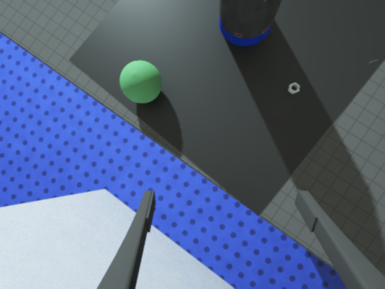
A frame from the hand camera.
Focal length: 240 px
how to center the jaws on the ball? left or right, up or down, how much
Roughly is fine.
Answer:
Left 0.07 m, then up 0.07 m
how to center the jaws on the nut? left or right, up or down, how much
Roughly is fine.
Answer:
Right 0.08 m, then up 0.06 m
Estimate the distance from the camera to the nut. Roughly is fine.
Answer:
0.25 m
